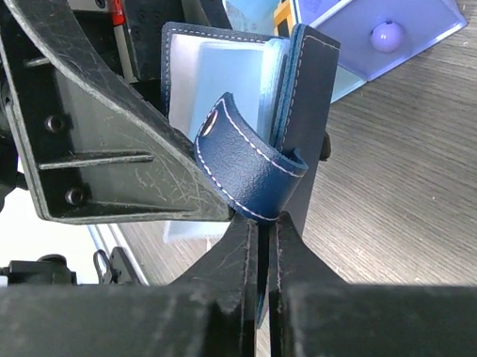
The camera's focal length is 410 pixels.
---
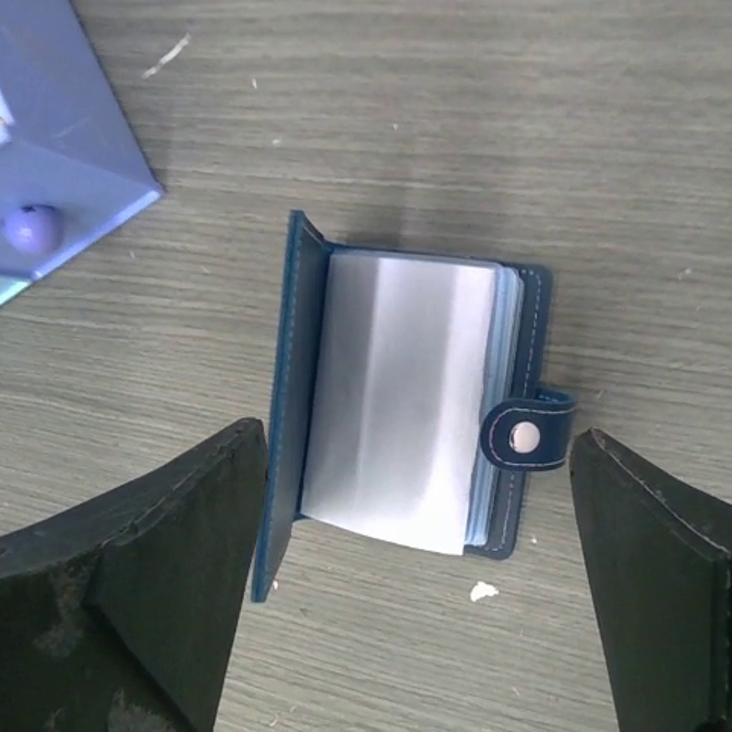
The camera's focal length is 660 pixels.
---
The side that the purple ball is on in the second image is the left.
